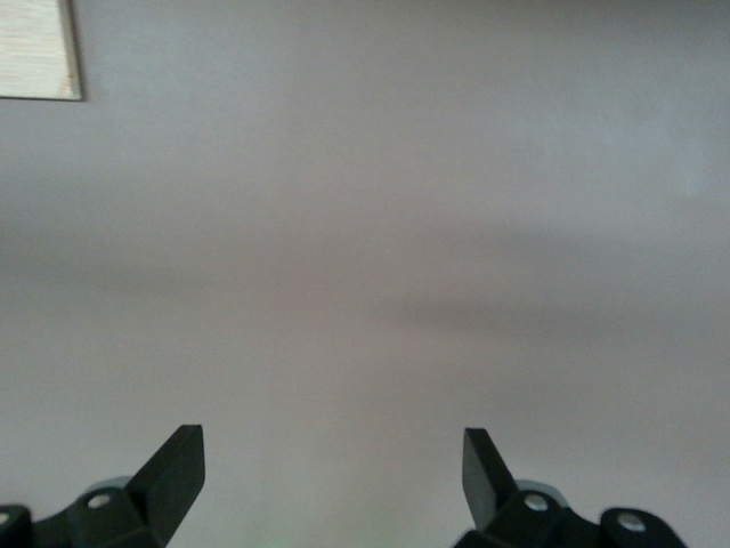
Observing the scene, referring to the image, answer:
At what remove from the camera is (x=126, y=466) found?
620 mm

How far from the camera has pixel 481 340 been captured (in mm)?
578

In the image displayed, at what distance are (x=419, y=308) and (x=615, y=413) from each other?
330mm

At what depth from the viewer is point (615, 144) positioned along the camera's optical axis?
0.506m

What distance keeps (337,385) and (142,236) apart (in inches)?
12.03

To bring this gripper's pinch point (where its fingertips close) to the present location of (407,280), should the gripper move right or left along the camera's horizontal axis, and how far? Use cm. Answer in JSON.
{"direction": "right", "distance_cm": 6.0}

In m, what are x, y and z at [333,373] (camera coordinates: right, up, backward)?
(-0.045, -0.130, -0.585)

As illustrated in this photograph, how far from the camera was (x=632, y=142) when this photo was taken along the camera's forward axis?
0.506m

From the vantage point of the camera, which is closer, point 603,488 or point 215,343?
point 215,343

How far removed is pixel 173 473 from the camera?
12.6 centimetres

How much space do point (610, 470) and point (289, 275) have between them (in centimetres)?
55.3

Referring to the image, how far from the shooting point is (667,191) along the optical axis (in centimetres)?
52.5

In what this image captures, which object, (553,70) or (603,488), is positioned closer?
(553,70)

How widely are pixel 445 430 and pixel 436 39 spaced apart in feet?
1.623

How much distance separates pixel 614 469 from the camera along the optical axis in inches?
25.58

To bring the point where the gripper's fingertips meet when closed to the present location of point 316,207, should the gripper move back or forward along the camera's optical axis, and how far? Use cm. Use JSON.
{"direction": "forward", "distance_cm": 35.4}

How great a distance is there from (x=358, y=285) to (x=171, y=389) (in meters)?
0.288

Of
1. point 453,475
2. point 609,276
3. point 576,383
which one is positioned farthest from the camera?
point 453,475

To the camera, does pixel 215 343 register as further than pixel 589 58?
Yes

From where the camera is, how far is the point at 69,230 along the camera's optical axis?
0.516m

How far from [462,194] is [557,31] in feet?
0.644

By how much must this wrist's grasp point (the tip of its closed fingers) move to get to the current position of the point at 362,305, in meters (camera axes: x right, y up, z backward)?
(0.004, 0.022, -0.393)

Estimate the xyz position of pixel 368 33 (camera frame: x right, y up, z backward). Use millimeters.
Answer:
(1, 255, -463)

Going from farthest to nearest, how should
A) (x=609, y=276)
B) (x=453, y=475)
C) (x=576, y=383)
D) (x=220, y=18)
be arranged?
1. (x=453, y=475)
2. (x=576, y=383)
3. (x=609, y=276)
4. (x=220, y=18)

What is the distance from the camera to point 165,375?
578 millimetres

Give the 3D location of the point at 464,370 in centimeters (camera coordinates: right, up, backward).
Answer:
(13.0, -12.7, -59.0)

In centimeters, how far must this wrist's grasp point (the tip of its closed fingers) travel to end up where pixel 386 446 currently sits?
49.6
